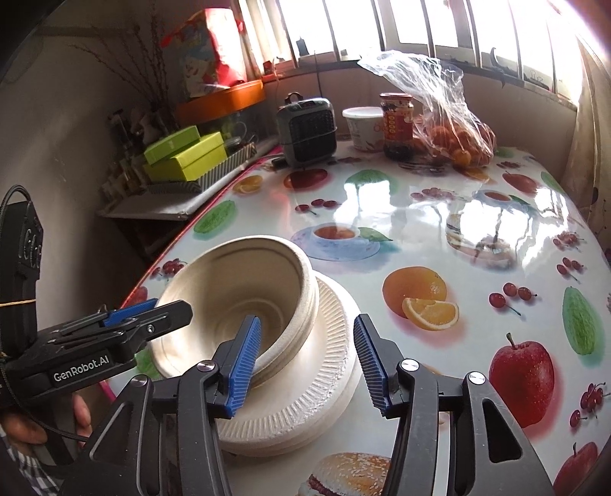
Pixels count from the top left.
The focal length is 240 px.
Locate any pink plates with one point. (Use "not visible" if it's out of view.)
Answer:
not visible
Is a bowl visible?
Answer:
yep
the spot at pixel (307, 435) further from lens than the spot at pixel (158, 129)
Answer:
nope
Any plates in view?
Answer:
yep
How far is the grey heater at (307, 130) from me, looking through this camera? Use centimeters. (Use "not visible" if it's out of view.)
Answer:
Roughly 39.8 cm from the viewpoint.
